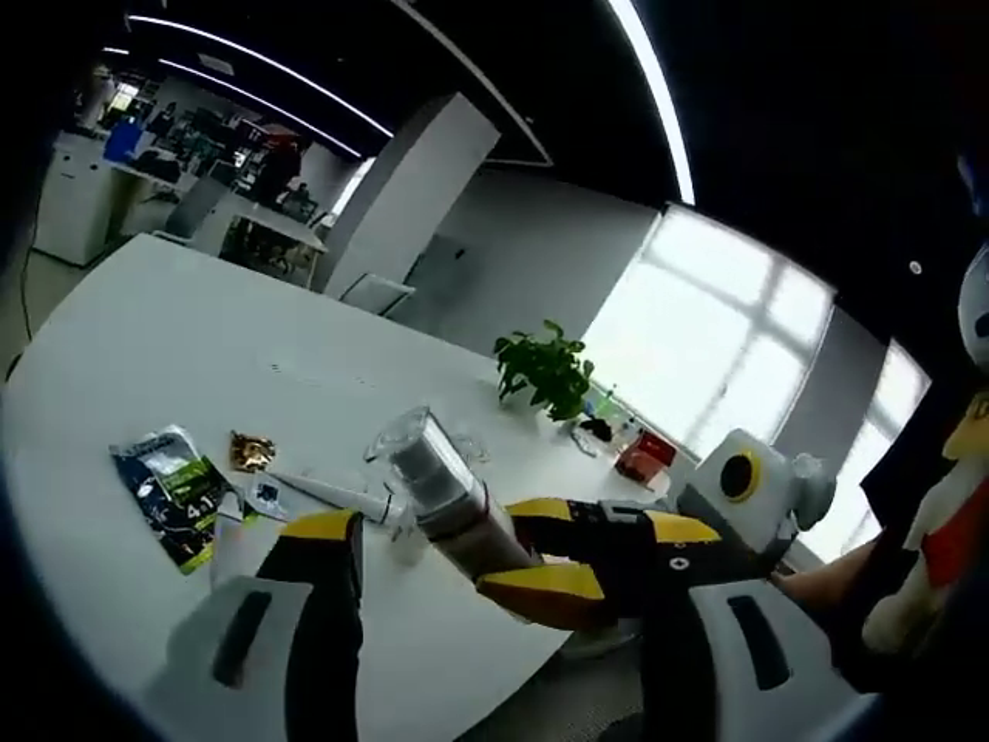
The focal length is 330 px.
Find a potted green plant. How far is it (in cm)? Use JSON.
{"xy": [547, 367], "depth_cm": 107.0}
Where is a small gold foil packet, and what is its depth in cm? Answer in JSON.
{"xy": [252, 452], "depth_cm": 30.3}
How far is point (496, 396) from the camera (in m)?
1.205
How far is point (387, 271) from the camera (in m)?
2.946
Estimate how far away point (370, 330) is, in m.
1.012
